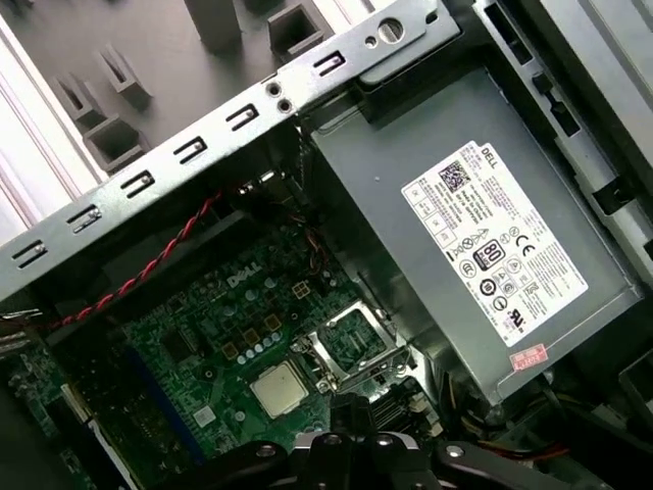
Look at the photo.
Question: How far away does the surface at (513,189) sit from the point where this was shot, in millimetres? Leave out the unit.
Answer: 165

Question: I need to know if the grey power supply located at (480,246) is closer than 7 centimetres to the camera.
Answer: No.

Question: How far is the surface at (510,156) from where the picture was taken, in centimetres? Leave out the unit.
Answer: 16.5

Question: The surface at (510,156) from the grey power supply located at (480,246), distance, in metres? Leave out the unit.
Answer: 0.040

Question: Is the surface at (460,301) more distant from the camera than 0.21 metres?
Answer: No.

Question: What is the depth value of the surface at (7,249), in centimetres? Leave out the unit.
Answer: 13.8

